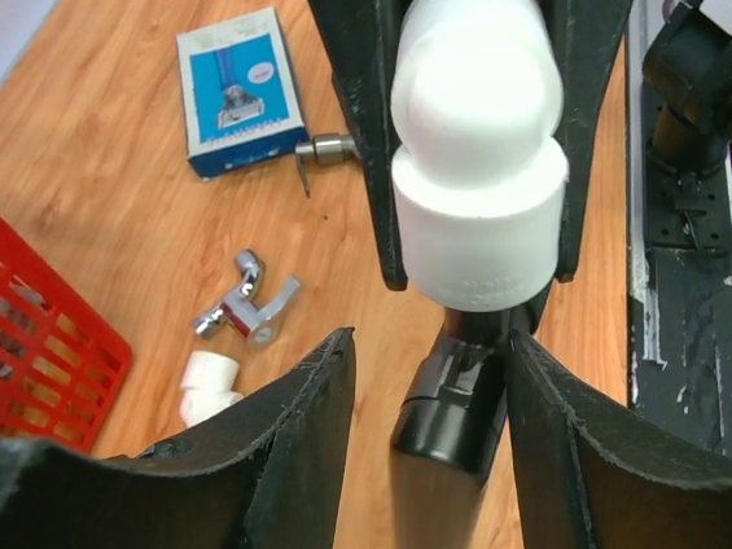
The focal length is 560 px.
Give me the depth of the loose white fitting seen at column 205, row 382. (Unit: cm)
43.4
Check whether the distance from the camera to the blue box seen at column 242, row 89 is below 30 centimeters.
no
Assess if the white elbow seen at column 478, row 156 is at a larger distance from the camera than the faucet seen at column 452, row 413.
no
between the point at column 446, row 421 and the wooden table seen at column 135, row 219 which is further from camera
wooden table seen at column 135, row 219
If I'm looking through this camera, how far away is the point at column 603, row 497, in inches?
2.5
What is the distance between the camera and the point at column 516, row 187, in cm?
9.3
